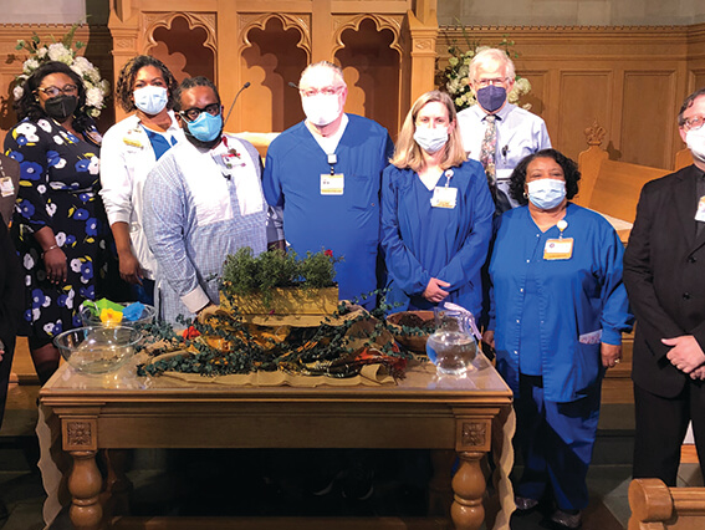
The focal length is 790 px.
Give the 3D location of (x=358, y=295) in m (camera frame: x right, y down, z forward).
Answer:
(0.02, 0.12, 3.22)

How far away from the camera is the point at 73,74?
3.29m

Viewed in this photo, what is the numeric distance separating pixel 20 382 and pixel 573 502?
101 inches

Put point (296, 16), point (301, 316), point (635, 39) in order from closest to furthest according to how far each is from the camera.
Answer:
1. point (301, 316)
2. point (296, 16)
3. point (635, 39)

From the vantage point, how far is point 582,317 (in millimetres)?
2875

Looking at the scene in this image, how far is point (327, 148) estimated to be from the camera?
3204 mm

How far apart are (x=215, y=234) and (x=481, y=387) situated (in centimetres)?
118

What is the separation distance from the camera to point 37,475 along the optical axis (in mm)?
3340

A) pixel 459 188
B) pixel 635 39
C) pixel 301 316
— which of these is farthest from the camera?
pixel 635 39

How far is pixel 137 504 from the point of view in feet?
10.2

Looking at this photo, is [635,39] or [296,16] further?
[635,39]

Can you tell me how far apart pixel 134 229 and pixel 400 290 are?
3.70 feet

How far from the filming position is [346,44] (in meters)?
6.68

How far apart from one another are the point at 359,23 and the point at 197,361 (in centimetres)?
438

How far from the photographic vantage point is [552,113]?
291 inches

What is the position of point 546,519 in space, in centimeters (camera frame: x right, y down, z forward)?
(72, 95, 304)

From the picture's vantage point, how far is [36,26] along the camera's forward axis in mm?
6807

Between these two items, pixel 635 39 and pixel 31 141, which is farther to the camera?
pixel 635 39

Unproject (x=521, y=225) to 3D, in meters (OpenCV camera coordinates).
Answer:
(0.61, -0.14, 2.92)

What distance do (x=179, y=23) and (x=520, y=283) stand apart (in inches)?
174

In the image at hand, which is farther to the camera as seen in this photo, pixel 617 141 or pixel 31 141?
pixel 617 141

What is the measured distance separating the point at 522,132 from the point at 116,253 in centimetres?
186

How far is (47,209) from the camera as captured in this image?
10.4 feet
